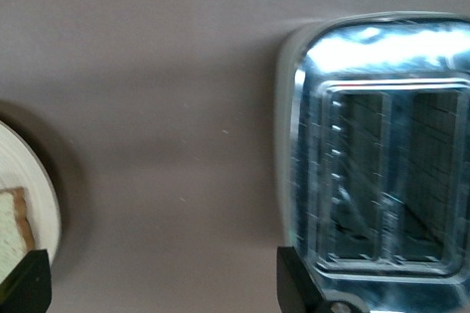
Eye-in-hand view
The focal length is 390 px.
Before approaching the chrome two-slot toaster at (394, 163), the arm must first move 16.8 cm right and 0.8 cm up.
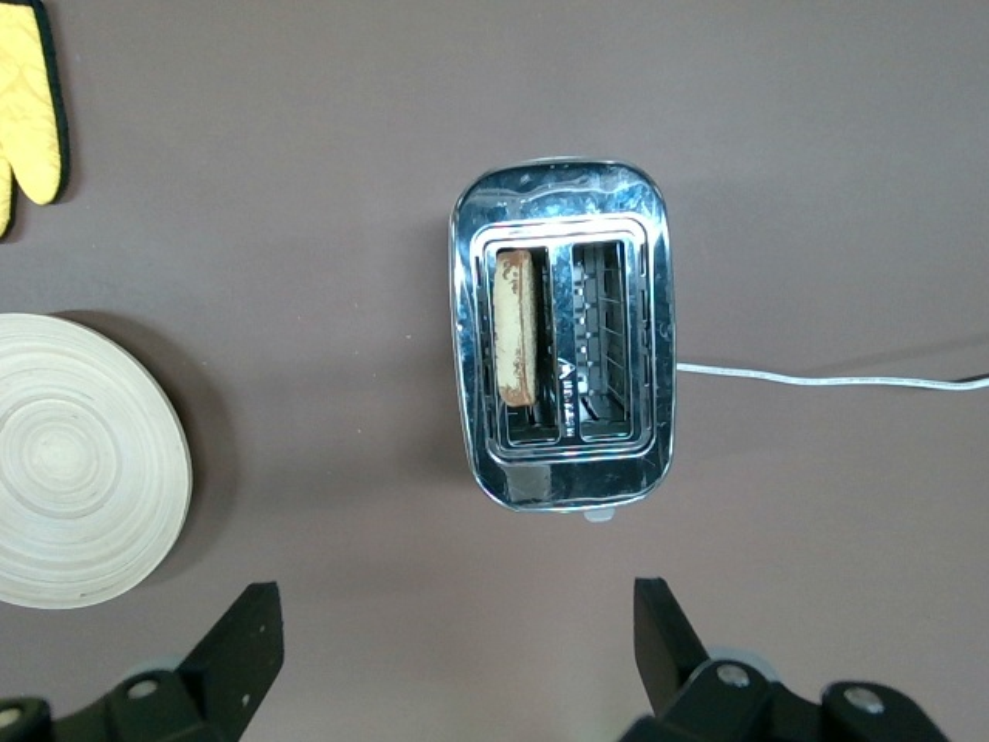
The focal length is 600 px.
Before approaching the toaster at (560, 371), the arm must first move 5.6 cm right and 3.1 cm up.
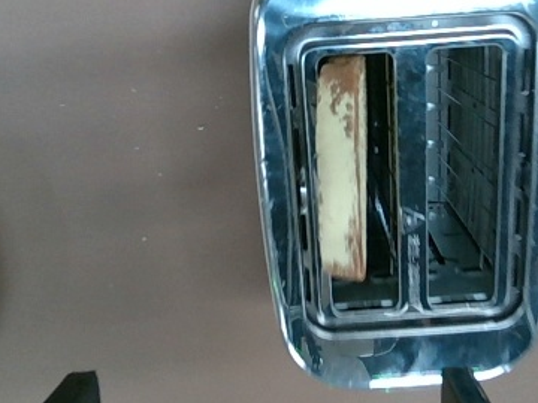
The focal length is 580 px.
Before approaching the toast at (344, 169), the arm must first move 2.9 cm right and 4.6 cm up.
